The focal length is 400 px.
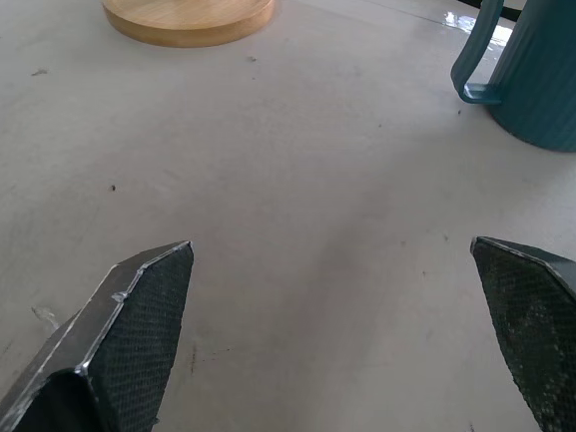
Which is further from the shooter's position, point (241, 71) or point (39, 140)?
point (241, 71)

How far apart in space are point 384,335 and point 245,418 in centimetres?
5.3

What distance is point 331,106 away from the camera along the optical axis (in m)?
0.212

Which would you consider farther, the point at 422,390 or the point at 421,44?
the point at 421,44

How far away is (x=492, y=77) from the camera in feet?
0.697

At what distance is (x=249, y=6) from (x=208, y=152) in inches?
5.16

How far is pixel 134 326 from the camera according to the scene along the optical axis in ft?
0.227

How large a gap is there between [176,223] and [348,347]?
84mm

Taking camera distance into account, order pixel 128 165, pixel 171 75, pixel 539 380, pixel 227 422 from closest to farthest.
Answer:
pixel 539 380, pixel 227 422, pixel 128 165, pixel 171 75

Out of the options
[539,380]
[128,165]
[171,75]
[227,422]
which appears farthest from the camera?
[171,75]

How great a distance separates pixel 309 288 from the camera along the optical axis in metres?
0.146

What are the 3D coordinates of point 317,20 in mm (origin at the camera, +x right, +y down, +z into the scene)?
(21, -136, 269)

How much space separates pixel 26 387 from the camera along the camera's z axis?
2.17 inches

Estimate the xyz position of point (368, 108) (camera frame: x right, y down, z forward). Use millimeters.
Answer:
(44, -58, 212)

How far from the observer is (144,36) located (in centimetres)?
24.5

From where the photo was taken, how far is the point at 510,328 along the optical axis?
8.4 centimetres

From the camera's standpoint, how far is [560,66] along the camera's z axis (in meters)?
0.170

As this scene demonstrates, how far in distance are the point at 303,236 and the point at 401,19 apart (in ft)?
0.652

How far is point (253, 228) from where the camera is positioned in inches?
6.38

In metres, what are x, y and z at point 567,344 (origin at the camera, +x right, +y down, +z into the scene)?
(0.048, 0.022, 0.067)

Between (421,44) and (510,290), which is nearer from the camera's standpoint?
(510,290)

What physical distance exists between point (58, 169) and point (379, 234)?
0.147m

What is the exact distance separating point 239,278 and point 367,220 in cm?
5.9
